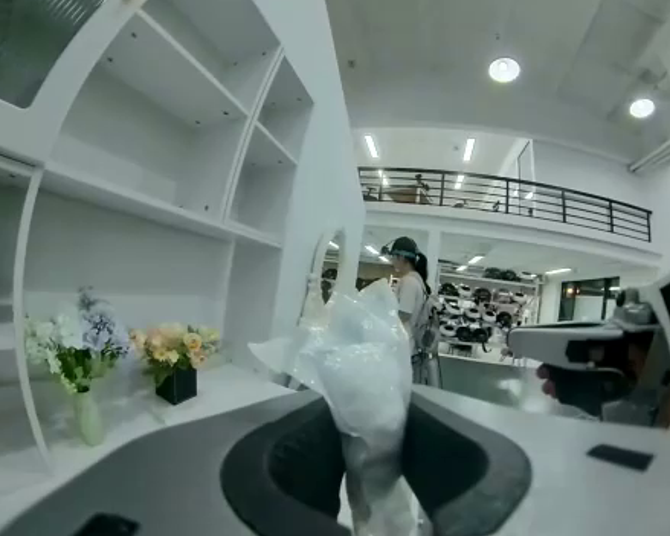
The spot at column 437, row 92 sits 3.74 meters from the camera.
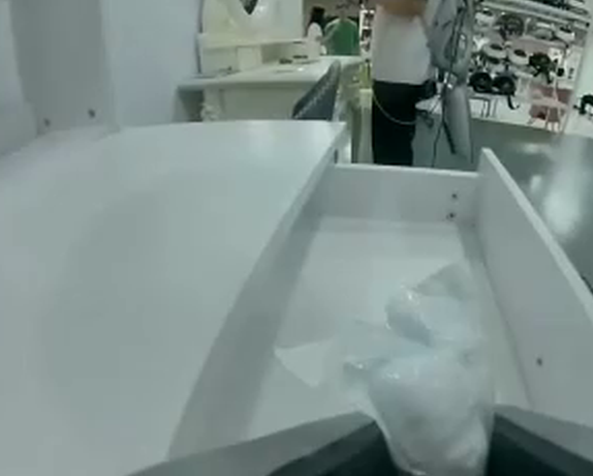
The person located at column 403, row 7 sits 0.91 meters from the camera.
